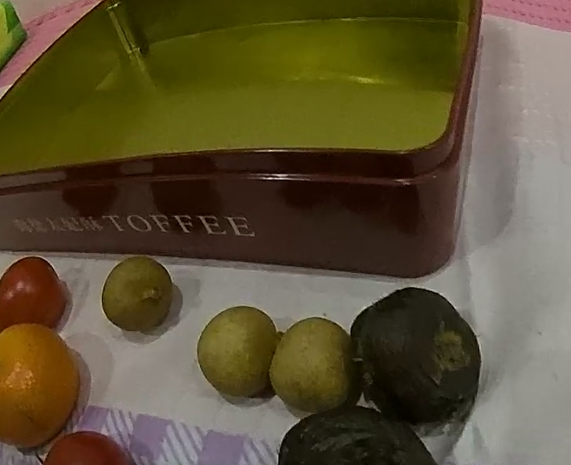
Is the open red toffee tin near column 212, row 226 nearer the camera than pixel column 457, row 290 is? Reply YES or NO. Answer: NO
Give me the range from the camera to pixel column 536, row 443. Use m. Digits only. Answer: 0.11
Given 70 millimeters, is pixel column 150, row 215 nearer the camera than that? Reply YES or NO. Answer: NO
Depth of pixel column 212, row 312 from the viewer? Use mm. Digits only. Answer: 161
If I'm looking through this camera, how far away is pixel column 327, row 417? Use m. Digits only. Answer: 0.11
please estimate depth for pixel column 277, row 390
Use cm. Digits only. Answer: 13
